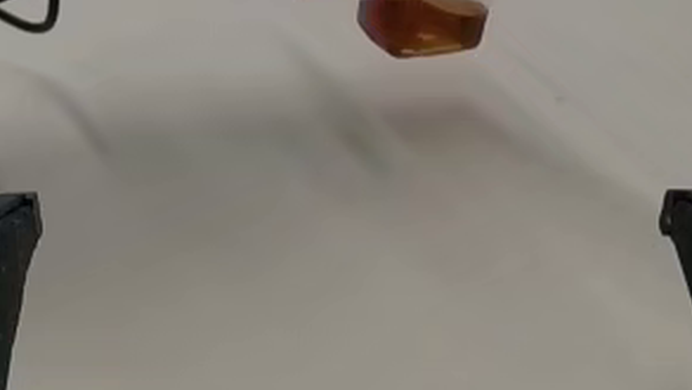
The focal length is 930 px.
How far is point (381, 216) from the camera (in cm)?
40.3
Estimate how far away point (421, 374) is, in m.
0.32
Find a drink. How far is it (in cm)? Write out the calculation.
Pixel: (431, 22)
Edge pixels: (360, 22), (485, 22)
Apparent size = 485 - 360 = 125 px
Real size ≈ 5.6 cm
Distance = focal length × real size / apparent size = 930 × 5.6 / 125 = 41.7 cm
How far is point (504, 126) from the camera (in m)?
0.48
